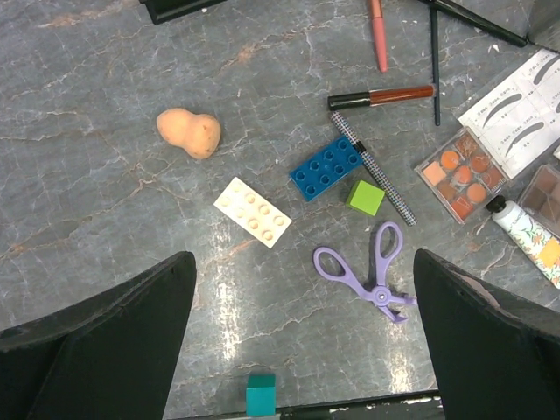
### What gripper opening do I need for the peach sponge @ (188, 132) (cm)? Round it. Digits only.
3

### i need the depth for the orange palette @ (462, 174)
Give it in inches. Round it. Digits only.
14

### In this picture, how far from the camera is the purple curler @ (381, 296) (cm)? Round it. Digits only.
34

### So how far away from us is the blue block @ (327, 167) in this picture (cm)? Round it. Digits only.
35

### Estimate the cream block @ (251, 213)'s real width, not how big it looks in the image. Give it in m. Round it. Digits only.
0.03

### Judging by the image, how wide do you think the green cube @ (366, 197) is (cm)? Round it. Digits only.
3

